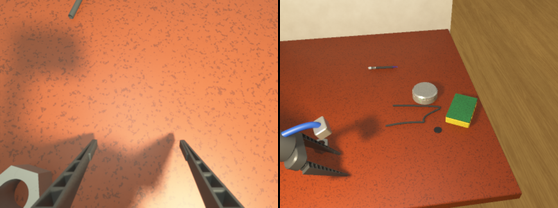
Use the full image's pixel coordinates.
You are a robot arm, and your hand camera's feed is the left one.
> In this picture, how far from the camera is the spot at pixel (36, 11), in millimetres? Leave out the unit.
196
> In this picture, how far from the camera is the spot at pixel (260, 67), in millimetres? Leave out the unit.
176
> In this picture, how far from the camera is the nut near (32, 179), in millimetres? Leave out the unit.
116
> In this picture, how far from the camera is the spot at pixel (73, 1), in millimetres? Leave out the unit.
203
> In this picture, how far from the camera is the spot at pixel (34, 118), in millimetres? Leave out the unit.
152
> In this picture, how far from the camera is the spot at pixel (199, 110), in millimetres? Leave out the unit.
158
